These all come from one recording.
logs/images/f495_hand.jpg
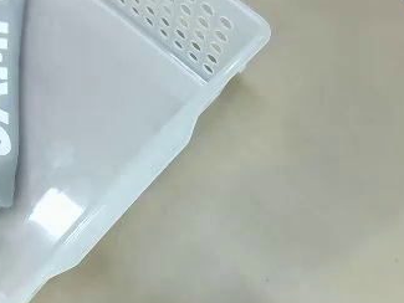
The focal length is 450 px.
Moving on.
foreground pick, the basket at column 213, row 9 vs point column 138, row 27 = the basket at column 213, row 9
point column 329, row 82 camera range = 29.5 cm
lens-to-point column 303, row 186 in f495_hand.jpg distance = 27.2 cm
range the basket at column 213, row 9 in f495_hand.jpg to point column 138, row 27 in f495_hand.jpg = 7.7 cm
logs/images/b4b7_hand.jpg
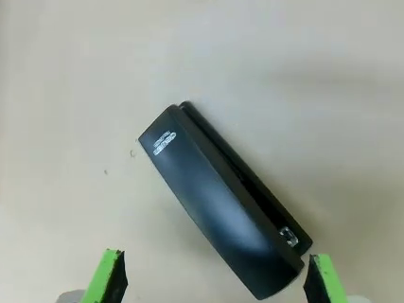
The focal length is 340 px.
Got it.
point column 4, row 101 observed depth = 25.3 cm
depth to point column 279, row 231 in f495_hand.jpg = 26.3 cm
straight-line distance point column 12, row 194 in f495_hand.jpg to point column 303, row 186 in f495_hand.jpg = 17.4 cm
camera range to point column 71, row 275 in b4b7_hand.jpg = 26.4 cm
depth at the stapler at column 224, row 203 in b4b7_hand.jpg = 16.4 cm
